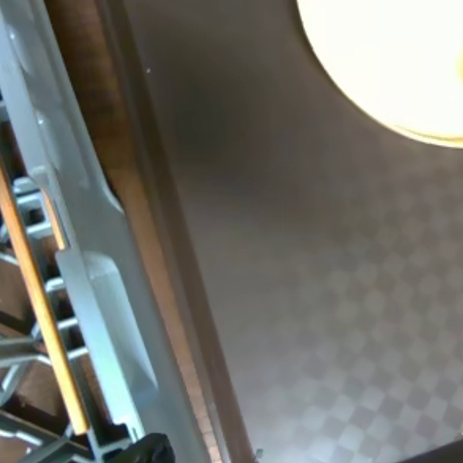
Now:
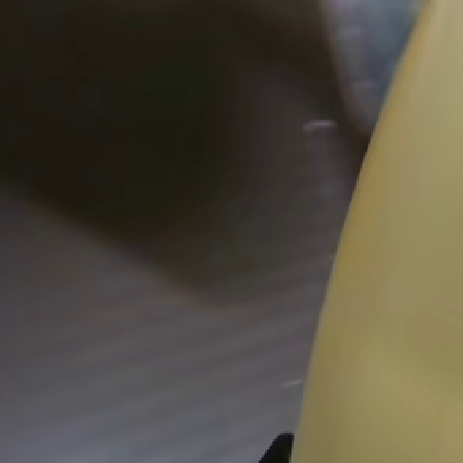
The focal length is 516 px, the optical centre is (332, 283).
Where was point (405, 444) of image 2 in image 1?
moved
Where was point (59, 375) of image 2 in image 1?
[285, 316]
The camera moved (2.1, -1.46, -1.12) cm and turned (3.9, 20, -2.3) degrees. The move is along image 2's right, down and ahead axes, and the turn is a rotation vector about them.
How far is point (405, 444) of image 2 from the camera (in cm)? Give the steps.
In image 1: it moved, so can't triangulate
Depth ≈ 6.0 cm
